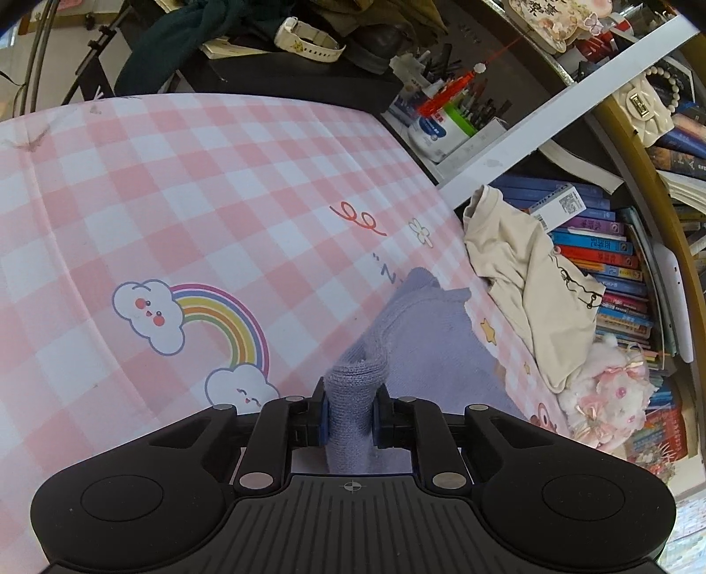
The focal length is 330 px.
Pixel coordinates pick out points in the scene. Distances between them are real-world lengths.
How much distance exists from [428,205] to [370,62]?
22.6cm

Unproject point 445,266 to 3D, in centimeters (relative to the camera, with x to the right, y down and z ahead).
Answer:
(10.5, -4.3, 36.5)

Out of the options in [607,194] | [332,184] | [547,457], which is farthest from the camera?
[607,194]

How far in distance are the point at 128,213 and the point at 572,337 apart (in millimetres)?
569

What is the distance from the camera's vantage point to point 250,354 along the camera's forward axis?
6.29 inches

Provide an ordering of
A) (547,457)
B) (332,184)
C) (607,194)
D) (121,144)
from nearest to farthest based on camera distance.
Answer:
(547,457) < (121,144) < (332,184) < (607,194)

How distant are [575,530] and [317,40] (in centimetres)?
49.8

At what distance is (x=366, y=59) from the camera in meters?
0.366

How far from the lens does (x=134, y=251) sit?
0.451ft

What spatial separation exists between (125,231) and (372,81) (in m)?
0.408

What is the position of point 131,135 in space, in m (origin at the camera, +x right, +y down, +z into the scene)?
(-0.147, -0.111, 0.159)

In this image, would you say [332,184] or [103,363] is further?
[332,184]

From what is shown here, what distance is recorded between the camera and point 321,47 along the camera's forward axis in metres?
0.309

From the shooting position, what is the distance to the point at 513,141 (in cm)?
39.5

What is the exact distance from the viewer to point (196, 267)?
0.160 metres

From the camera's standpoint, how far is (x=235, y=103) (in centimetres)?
24.7

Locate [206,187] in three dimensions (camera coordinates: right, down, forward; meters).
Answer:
(-0.094, -0.075, 0.186)

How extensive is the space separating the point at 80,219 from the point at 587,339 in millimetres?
623

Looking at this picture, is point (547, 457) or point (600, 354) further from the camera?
point (600, 354)

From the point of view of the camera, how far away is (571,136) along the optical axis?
484 millimetres

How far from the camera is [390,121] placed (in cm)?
53.0

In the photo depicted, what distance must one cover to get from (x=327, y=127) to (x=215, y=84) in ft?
0.455

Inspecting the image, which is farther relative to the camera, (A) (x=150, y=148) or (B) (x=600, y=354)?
(B) (x=600, y=354)
